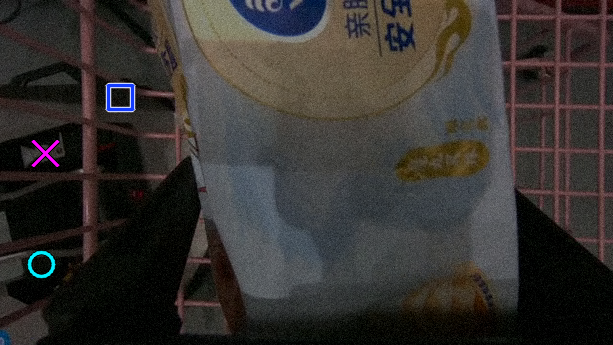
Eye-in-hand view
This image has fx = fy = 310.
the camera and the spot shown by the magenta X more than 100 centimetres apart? no
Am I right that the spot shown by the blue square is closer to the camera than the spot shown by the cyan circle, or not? yes
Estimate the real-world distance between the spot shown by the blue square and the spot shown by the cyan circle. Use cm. Around 46.3 centimetres, point to point.
